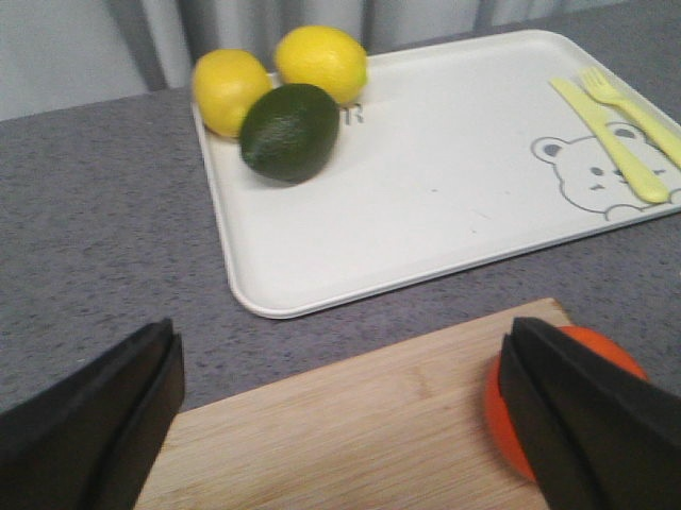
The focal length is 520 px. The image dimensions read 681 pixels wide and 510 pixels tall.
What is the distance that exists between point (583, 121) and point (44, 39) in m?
0.460

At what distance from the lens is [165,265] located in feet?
1.154

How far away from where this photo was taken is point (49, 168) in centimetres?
41.9

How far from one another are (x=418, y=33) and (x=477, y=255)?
0.326 meters

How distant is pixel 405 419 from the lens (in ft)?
0.877

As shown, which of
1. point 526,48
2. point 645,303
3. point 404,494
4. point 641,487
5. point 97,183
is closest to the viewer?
point 641,487

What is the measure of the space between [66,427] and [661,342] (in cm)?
33.4

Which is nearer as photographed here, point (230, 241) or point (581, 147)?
point (230, 241)

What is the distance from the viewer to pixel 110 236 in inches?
14.54

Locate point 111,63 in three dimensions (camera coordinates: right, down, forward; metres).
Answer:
(-0.204, -0.149, 0.466)

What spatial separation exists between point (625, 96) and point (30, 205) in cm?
50.4

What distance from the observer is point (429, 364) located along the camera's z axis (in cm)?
28.7

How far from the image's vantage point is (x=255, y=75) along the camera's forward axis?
1.344 ft

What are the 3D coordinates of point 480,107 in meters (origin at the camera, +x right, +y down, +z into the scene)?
(0.126, -0.112, 0.474)

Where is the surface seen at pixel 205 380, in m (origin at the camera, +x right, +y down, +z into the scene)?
(-0.076, 0.084, 0.293)

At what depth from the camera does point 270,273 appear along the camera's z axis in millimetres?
345

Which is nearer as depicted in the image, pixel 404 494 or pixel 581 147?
pixel 404 494

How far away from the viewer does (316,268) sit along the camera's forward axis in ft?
1.139

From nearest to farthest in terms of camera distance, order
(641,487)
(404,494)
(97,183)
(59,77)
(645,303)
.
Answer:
(641,487), (404,494), (645,303), (97,183), (59,77)

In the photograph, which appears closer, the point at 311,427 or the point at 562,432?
the point at 562,432

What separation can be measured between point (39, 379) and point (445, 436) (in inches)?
8.83

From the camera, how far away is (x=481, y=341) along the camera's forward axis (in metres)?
0.295

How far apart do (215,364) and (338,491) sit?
0.100 metres
